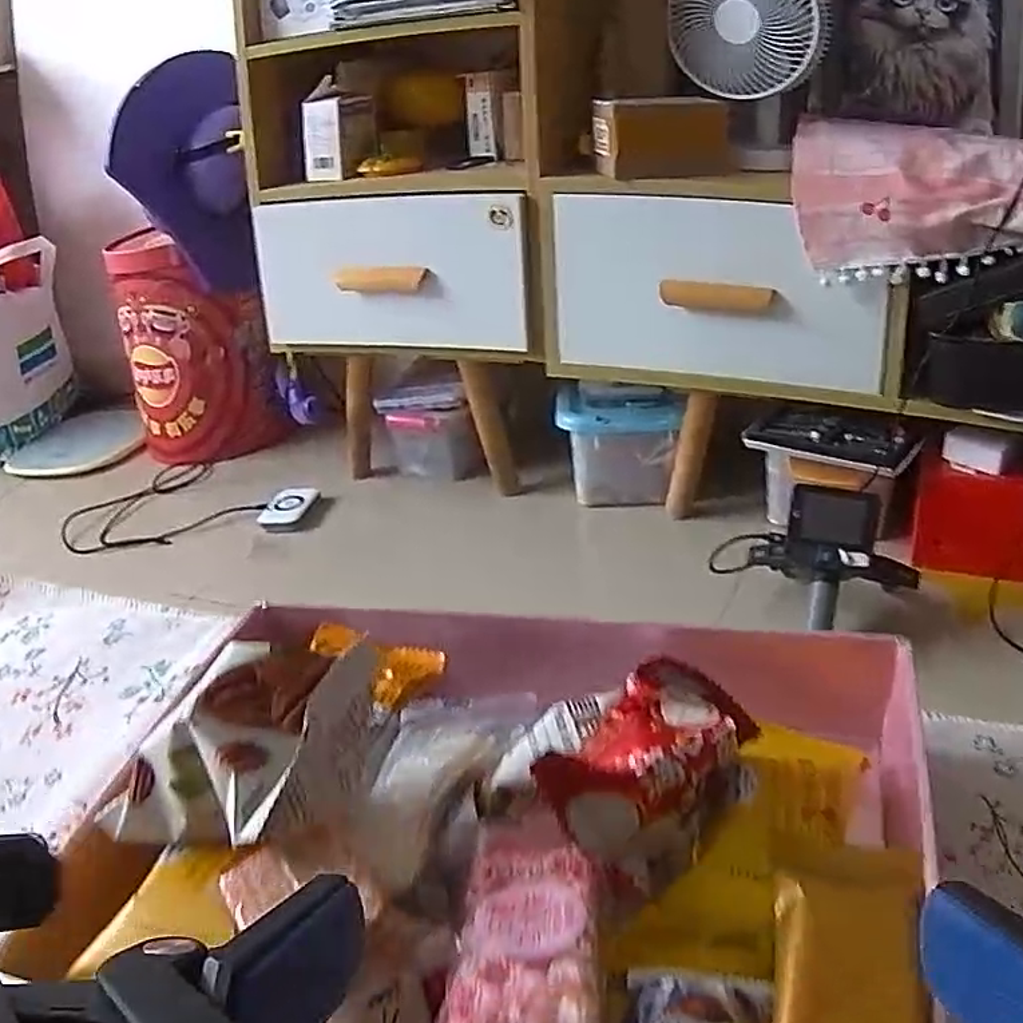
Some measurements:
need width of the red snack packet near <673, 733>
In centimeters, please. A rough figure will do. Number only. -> 4
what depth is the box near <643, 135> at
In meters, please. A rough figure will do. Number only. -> 0.93
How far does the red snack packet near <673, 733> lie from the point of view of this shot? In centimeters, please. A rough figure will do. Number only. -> 26
